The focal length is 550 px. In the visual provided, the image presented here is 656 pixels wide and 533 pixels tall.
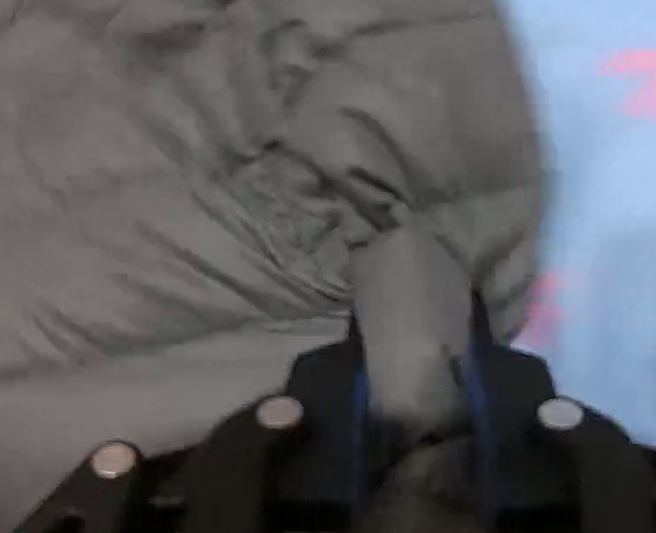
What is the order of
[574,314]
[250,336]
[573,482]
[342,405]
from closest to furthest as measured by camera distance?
[573,482]
[342,405]
[574,314]
[250,336]

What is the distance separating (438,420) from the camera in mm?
103

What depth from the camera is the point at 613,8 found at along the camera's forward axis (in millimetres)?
138

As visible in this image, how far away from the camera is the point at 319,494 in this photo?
70 mm

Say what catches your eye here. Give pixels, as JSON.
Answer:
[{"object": "jacket", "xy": [163, 82]}]

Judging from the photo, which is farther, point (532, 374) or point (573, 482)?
point (532, 374)

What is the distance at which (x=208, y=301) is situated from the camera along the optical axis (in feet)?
0.455

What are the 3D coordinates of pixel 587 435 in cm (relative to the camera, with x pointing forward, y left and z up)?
(7.1, -3.6, -2.6)

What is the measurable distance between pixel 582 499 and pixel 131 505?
0.059 meters

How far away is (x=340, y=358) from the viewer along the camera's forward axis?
0.096 metres

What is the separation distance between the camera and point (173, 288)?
14.2 cm

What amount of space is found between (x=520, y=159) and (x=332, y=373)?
7.3 centimetres

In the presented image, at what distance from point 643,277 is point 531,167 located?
3.9 centimetres

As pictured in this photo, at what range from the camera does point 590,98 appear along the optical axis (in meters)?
0.130

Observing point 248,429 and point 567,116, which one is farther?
point 567,116

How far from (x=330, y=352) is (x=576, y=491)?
1.94 inches

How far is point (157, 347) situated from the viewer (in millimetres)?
142

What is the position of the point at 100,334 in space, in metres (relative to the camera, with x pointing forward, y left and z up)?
(0.144, 0.064, -0.021)
